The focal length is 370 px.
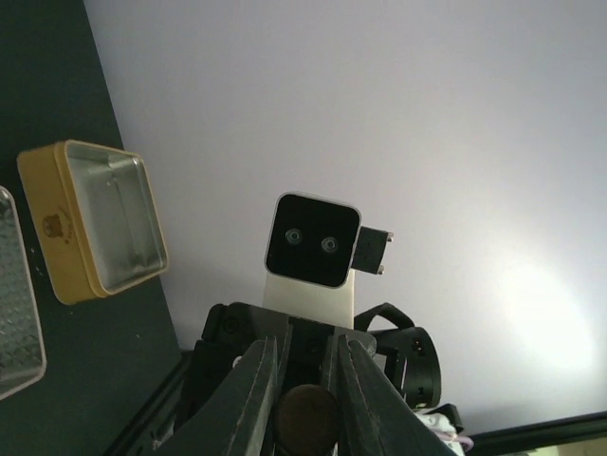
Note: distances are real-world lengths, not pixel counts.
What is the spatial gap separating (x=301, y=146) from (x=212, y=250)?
10.05 inches

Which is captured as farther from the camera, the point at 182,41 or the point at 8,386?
the point at 182,41

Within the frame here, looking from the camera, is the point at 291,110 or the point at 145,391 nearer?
the point at 145,391

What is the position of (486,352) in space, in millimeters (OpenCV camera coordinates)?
(351, 236, 715)

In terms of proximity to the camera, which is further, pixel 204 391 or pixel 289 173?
pixel 289 173

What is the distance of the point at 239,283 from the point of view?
0.714 meters

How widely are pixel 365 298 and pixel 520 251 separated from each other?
30.0cm

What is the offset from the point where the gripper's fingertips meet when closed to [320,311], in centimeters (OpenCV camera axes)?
(0.7, 0.9, 9.9)

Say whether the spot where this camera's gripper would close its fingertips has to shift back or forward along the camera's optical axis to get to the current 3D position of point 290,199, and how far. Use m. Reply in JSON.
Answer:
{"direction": "forward", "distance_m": 0.090}

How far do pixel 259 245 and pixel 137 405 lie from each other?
0.323 metres

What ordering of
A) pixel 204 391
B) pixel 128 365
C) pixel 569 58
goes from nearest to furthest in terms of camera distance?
pixel 204 391 < pixel 128 365 < pixel 569 58

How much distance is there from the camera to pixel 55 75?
1.655 feet

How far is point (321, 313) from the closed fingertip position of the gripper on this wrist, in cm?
9.9

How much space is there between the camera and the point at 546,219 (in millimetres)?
677

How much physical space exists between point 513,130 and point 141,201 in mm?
650

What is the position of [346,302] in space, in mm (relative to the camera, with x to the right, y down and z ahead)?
(22, 38, 198)

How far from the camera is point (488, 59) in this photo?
0.650 m

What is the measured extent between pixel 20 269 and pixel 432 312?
0.636 metres

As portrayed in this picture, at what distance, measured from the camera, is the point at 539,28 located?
0.639 metres

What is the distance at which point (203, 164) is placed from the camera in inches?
27.24

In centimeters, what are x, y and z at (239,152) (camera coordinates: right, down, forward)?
(-12.1, -14.4, 68.8)

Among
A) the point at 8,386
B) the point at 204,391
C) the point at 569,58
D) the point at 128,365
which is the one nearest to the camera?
the point at 204,391

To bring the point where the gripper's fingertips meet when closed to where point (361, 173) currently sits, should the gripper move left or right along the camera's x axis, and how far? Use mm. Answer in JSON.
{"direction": "right", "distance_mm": 104}

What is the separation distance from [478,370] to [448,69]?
569 millimetres

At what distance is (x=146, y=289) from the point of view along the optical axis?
0.616m

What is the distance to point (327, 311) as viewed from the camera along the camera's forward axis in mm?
195

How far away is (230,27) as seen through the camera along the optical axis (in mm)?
669
